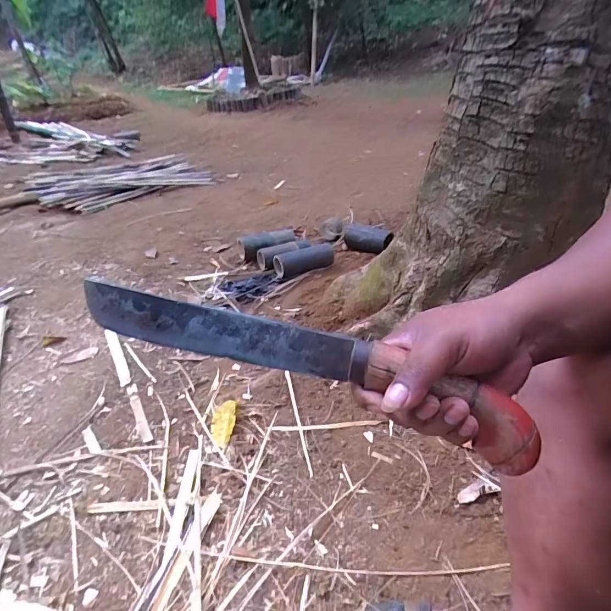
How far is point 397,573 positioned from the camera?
60.9 cm

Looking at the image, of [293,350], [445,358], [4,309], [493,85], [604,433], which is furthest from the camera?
[4,309]

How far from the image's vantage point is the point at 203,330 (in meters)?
0.304

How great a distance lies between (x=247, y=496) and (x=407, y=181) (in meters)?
2.466

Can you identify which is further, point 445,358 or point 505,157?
point 505,157

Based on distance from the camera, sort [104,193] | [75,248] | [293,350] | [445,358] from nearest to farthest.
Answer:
1. [445,358]
2. [293,350]
3. [75,248]
4. [104,193]

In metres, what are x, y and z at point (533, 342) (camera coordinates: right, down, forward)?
(0.163, 0.026, 0.284)

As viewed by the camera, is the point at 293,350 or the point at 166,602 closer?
the point at 293,350

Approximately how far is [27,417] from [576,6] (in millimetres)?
1384

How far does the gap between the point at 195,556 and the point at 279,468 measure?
8.79 inches

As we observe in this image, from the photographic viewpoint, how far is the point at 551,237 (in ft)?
2.712

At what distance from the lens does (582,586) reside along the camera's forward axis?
369mm

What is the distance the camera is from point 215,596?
0.600 m

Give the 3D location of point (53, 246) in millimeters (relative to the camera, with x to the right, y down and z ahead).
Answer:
(-1195, -280, 1888)

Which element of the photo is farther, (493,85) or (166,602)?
(493,85)

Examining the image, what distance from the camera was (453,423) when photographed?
26.0cm

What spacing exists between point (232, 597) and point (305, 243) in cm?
134.2

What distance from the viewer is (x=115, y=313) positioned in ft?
1.024

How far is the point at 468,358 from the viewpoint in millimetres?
259

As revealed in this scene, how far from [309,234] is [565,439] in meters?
1.699

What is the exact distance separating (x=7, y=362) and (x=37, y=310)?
0.288 meters

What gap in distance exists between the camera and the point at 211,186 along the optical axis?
8.926 feet

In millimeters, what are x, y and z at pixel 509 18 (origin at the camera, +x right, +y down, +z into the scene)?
(384, -541, 751)
